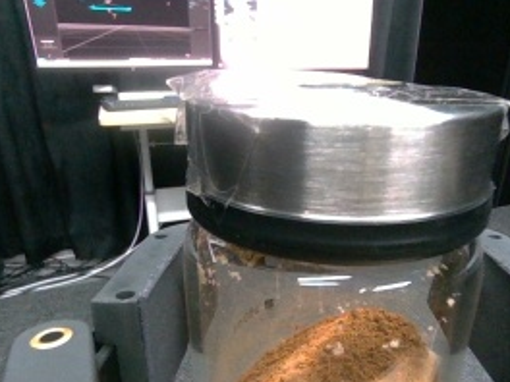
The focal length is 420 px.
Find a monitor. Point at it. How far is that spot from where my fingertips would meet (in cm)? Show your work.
Where the fingertips would meet: pixel (316, 258), depth ~ 11.4 cm
Monitor: pixel (199, 31), depth ~ 197.4 cm
Ahead = object depth - fingertip depth = 197.4 - 11.4 = 186.0 cm
Right of the fingertips ~ -38.9 cm
Down from the fingertips ~ -94.7 cm
Distance = sqrt(ahead**2 + right**2 + down**2) = sqrt(186.0**2 + (-38.9)**2 + (-94.7)**2) = 212.3 cm
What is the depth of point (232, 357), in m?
0.077
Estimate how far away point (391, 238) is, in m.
0.062
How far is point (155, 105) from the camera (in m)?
1.359
